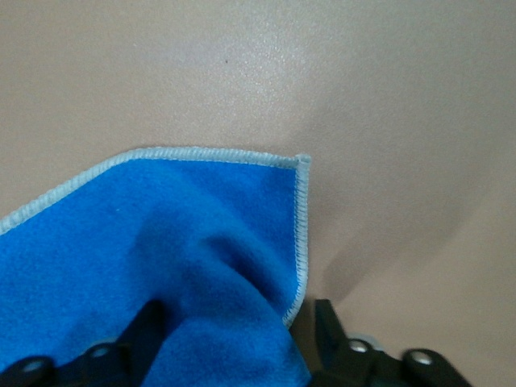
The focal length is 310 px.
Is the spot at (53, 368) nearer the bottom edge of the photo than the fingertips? Yes.
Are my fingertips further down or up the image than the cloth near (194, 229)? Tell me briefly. In the image, the fingertips appear further down.
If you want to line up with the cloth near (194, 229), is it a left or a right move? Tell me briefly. Going by the photo, left.
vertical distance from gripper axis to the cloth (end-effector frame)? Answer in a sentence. Jog 4.9 centimeters up.
